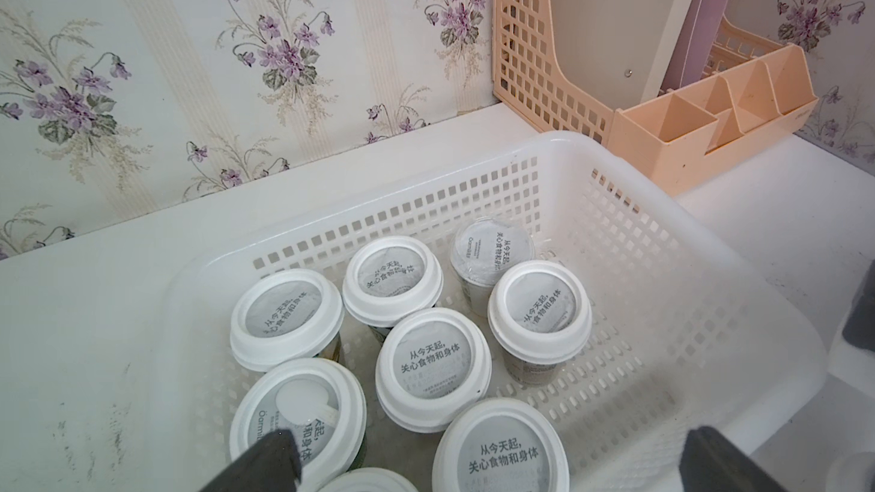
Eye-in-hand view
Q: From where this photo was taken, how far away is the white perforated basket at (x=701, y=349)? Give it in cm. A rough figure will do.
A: 31 cm
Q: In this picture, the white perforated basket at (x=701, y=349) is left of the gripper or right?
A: Right
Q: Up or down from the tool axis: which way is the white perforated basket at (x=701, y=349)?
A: Down
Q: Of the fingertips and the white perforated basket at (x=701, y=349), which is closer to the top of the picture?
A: The white perforated basket at (x=701, y=349)
